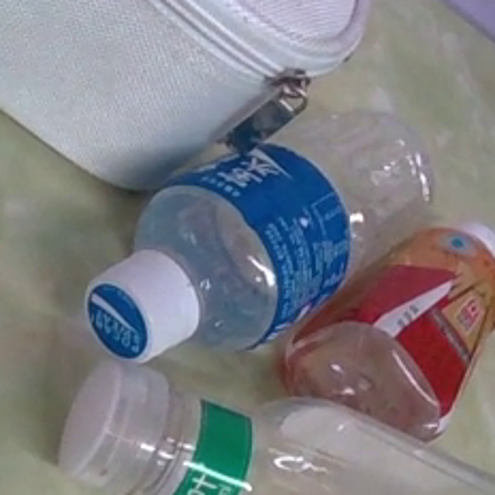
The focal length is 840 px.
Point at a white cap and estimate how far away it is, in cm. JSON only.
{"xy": [139, 301], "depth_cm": 24.5}
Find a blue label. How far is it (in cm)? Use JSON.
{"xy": [274, 184], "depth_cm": 27.2}
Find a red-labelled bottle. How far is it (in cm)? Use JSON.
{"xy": [391, 353], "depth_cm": 29.6}
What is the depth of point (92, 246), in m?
0.297
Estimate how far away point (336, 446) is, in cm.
26.7
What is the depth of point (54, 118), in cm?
28.3
